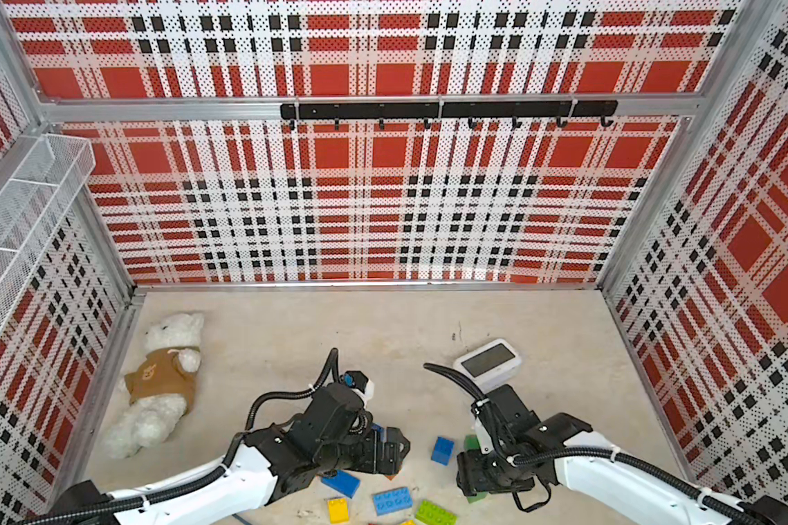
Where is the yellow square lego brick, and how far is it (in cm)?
(338, 509), 86.7 cm
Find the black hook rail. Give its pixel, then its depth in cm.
(560, 111), 90.3 cm
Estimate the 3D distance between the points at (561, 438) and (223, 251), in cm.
88.6
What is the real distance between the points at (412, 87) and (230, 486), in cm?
75.0
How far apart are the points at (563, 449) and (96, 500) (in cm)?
49.5
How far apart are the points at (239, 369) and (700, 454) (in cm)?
92.2
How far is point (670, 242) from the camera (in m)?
1.043
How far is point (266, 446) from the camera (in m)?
0.606
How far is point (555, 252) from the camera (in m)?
1.224
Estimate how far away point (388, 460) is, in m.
0.734
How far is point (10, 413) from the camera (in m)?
0.852
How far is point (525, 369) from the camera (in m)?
1.062
